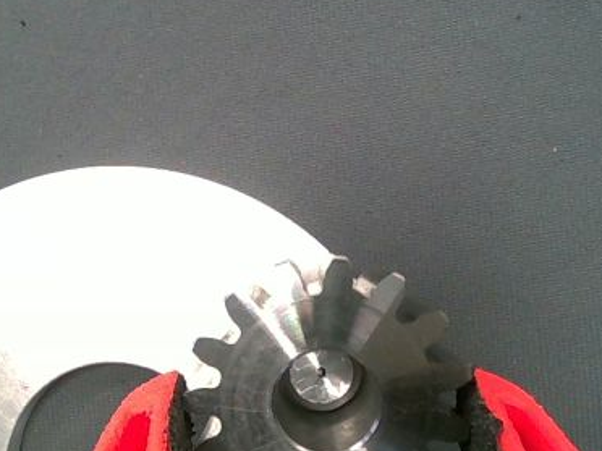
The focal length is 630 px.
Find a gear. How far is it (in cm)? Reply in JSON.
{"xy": [326, 414], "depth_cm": 9.1}
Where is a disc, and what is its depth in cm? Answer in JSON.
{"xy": [93, 265], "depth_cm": 13.5}
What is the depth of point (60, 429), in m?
0.141
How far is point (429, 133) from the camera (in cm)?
13.9
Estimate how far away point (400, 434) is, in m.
0.087
